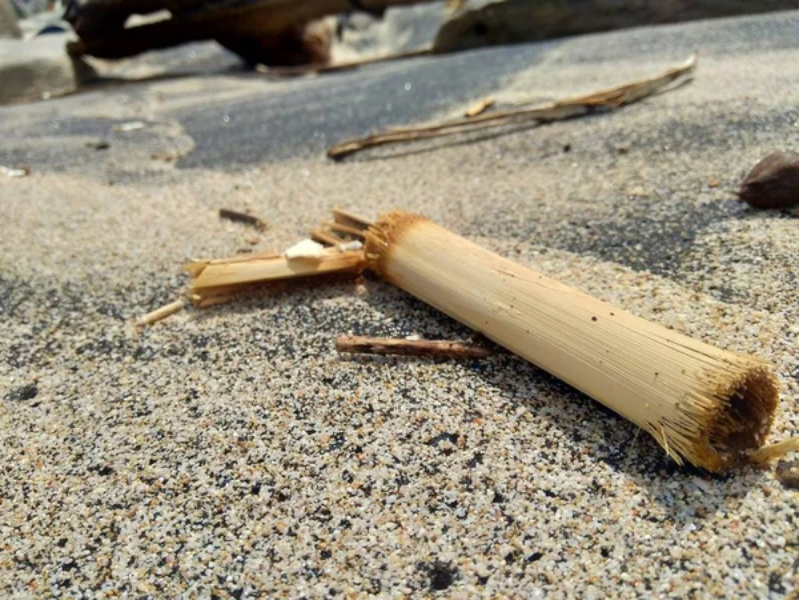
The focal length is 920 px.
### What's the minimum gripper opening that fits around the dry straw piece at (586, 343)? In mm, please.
18

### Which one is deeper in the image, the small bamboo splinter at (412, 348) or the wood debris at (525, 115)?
wood debris

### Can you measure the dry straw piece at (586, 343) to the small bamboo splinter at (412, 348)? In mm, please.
44

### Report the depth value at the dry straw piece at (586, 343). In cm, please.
19

